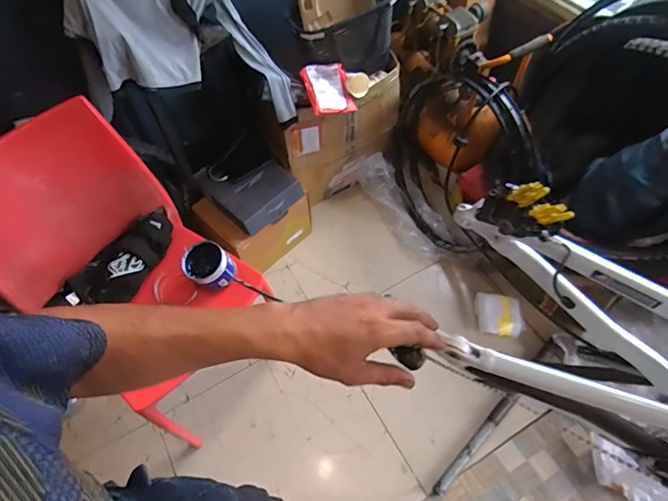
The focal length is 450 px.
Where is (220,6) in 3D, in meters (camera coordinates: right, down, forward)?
(-0.303, -0.650, 1.194)

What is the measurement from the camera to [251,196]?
1.432 metres

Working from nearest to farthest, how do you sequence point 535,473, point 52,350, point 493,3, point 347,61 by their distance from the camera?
1. point 52,350
2. point 535,473
3. point 347,61
4. point 493,3

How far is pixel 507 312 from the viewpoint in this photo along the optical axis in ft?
4.779

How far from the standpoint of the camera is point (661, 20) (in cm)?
111.2

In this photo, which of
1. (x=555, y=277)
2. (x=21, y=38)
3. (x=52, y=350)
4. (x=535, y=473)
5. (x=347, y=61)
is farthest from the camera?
(x=347, y=61)

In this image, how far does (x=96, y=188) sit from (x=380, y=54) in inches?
36.47

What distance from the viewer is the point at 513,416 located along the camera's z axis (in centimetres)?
131.6

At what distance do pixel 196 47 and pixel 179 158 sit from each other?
1.465 feet

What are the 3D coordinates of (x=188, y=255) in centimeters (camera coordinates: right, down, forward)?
(-35.2, 1.2, 108.2)

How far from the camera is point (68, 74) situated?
1246 millimetres

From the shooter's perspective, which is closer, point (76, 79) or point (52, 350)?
point (52, 350)

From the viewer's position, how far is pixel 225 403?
138.8 cm

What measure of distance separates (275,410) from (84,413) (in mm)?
554

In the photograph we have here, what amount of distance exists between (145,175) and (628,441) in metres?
1.133

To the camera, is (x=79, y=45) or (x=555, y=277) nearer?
(x=555, y=277)

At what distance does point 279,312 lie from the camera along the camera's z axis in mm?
414

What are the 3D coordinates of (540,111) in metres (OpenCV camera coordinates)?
(0.671, -0.451, 1.456)

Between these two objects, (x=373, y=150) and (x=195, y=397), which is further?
(x=373, y=150)

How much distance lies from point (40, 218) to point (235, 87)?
0.693 meters

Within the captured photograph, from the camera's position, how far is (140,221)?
116.6 cm

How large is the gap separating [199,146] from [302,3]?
62.0 cm

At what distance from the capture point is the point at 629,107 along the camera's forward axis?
1305 millimetres
